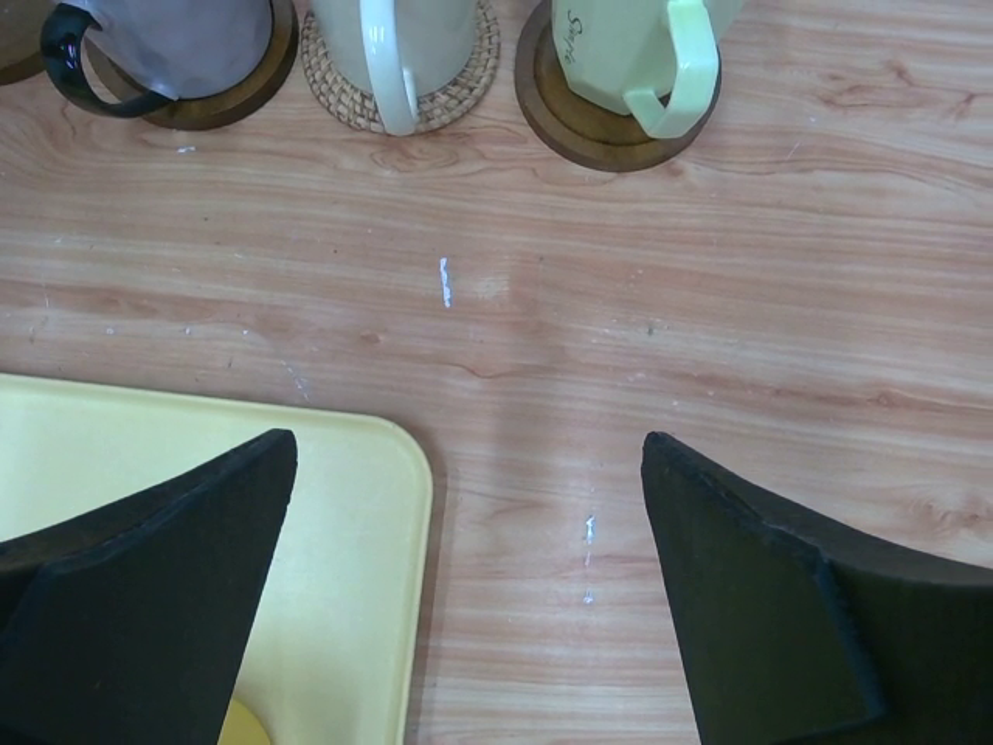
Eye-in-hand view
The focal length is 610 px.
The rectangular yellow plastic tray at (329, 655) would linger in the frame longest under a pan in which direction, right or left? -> left
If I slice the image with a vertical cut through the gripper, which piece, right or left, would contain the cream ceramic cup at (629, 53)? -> right
